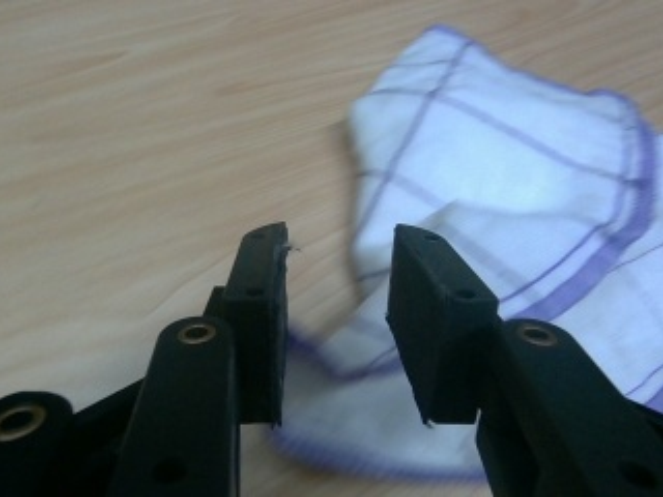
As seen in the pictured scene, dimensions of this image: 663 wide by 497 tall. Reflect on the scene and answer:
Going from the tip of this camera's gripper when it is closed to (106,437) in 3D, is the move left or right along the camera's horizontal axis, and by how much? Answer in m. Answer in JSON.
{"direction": "left", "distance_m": 0.033}

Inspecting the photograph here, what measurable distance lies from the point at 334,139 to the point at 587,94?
5.70 inches

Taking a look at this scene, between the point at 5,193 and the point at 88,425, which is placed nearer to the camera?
the point at 88,425

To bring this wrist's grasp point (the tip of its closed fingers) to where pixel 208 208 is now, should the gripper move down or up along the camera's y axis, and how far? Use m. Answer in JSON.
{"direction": "up", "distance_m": 0.025}

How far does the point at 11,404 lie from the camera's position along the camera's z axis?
57 millimetres

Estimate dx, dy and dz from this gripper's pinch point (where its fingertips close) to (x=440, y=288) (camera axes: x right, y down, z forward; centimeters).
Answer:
(1.8, -0.1, -3.4)

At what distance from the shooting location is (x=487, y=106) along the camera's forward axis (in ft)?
0.72

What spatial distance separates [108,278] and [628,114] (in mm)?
260

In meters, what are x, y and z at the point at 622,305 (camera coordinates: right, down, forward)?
(0.114, 0.022, 0.184)

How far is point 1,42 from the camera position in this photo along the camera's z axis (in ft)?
0.79

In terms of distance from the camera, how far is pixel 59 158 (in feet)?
0.65

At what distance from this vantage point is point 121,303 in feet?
0.53

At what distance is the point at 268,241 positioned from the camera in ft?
0.33

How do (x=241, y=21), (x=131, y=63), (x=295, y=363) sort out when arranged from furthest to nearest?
1. (x=241, y=21)
2. (x=131, y=63)
3. (x=295, y=363)

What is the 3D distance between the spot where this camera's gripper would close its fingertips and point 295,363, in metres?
0.06

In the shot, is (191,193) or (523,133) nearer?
(191,193)

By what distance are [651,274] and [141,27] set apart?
290 mm

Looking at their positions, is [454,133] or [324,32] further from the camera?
[324,32]

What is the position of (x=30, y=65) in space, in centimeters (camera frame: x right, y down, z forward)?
(-16.4, -10.0, 23.1)

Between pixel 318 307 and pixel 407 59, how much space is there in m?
0.15

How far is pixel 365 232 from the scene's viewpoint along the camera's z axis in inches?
7.45

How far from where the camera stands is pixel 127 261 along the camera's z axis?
6.77 inches

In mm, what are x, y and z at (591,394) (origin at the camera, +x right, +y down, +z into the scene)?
(33, 19, 60)

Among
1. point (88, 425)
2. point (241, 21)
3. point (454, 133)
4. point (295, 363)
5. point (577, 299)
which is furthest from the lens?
point (241, 21)

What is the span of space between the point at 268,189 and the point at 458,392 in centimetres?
13.9

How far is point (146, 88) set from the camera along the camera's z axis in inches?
9.03

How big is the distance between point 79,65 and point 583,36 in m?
0.30
